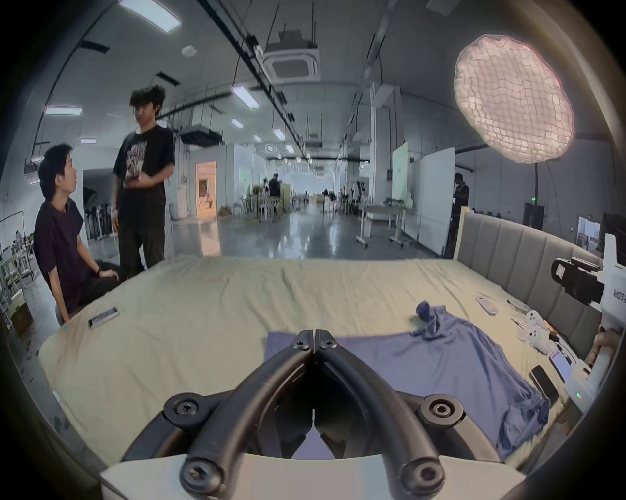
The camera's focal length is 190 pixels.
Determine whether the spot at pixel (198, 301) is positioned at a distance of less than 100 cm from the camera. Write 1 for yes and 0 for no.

1

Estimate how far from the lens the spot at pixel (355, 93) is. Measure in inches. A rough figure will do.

Looks like 189 in.

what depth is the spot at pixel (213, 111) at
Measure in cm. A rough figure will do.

Looks like 501 cm.

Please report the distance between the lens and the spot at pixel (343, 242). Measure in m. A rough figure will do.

The camera is 3.45 m from the spot at pixel (343, 242).

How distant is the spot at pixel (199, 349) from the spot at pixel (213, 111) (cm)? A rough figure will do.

Best guess: 796 cm.

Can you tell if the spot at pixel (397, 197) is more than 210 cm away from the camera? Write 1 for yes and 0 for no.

1

